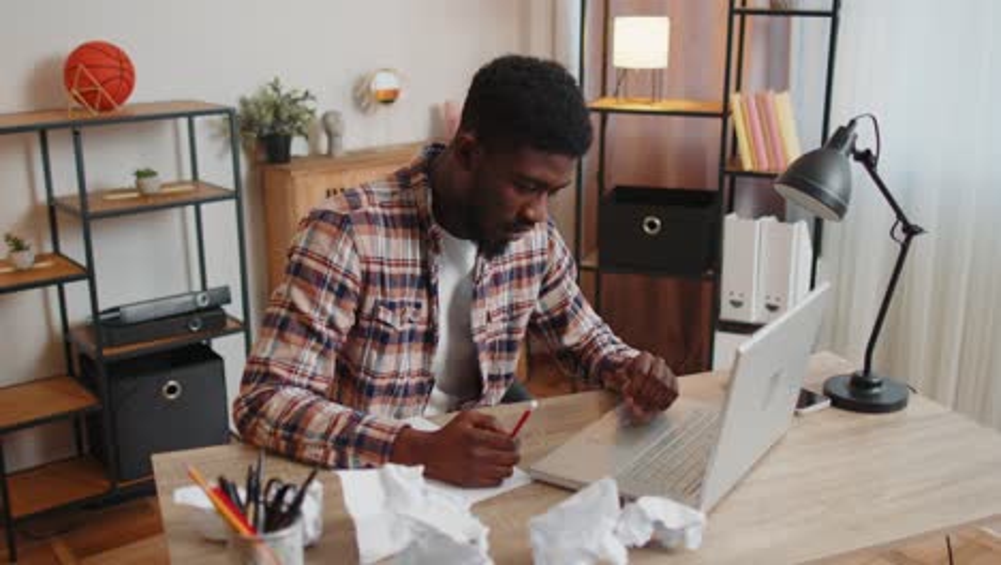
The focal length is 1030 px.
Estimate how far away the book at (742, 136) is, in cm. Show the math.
Edges: (737, 92), (747, 171)
True size: about 23.6 cm
Size in the image = sqrt((747 - 737)^2 + (171 - 92)^2) = 80 px
Depth = focal length * true size / size in the image = 1030 * 23.6 / 80 = 303.9 cm
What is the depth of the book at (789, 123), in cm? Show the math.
Edges: (781, 91), (794, 160)
True size: about 20.7 cm
Size in the image = sqrt((794 - 781)^2 + (160 - 91)^2) = 70 px
Depth = focal length * true size / size in the image = 1030 * 20.7 / 70 = 304.6 cm
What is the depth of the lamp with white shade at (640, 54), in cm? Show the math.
Edges: (651, 15), (651, 101)
True size: about 26.8 cm
Size in the image = 101 - 15 = 86 px
Depth = focal length * true size / size in the image = 1030 * 26.8 / 86 = 321.0 cm
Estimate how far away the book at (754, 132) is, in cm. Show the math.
Edges: (748, 95), (763, 172)
True size: about 23.2 cm
Size in the image = sqrt((763 - 748)^2 + (172 - 95)^2) = 78 px
Depth = focal length * true size / size in the image = 1030 * 23.2 / 78 = 306.4 cm
